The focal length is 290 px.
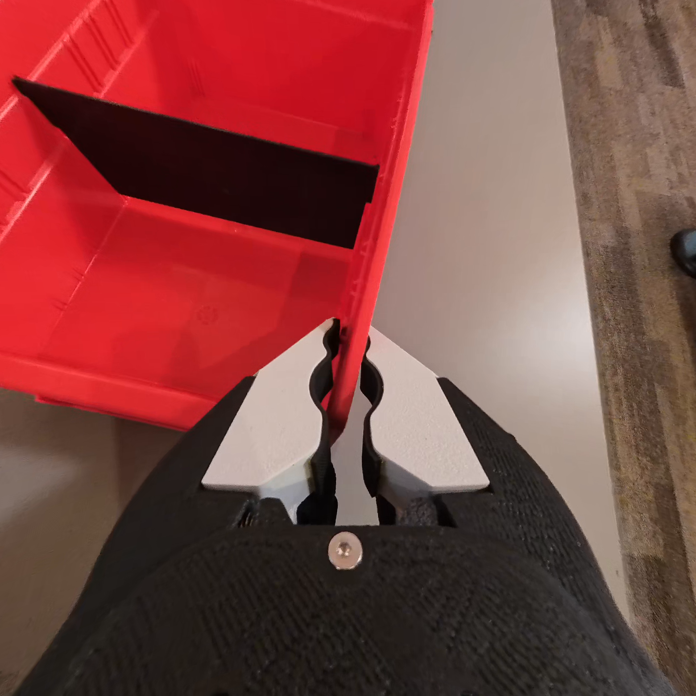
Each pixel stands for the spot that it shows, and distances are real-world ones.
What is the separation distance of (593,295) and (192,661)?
1.47 meters

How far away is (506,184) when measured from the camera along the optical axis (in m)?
0.28

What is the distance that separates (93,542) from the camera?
0.547 feet

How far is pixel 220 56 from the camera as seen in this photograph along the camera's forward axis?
236 millimetres

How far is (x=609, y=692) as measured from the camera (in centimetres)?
3.7

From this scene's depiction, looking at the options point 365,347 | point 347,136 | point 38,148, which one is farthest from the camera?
point 347,136

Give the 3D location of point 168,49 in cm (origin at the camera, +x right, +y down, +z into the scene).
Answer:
(-13.9, -23.0, 22.6)

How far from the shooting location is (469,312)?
23.4 centimetres

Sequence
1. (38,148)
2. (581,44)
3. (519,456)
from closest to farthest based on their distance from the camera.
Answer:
(519,456)
(38,148)
(581,44)

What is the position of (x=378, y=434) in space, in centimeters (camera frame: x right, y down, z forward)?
(0.8, 2.3, 7.6)

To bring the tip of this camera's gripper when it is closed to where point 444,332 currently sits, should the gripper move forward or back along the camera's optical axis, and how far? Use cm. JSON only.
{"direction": "forward", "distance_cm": 7.4}

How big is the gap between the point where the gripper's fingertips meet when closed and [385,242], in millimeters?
46

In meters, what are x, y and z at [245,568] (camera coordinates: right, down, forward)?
(-0.017, 0.036, 0.048)

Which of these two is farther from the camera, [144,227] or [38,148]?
[144,227]

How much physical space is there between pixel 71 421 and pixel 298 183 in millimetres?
204

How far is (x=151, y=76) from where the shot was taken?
219 mm

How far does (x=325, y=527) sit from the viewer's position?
0.05 m

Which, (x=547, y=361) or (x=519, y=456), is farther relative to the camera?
(x=547, y=361)

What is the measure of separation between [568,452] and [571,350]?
79mm

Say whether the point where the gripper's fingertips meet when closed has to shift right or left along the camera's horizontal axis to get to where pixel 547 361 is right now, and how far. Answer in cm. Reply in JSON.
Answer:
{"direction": "right", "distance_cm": 15.6}

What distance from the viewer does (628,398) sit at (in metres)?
1.01

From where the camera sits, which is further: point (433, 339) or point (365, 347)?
point (433, 339)

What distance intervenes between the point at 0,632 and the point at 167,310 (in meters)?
0.19

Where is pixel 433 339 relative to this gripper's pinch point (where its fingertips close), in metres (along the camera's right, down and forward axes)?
(0.066, 0.007, 0.071)

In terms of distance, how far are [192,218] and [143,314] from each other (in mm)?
84

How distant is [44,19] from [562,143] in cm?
41.2

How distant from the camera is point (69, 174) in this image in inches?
7.31
